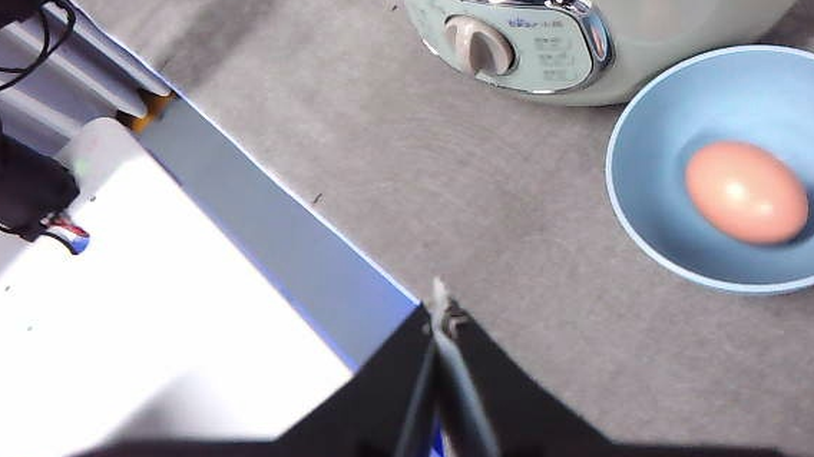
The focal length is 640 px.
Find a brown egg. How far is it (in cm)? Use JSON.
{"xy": [745, 192], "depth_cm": 30.1}
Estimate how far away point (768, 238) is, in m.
0.30
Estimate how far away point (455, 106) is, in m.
0.43
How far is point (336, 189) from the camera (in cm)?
43.2
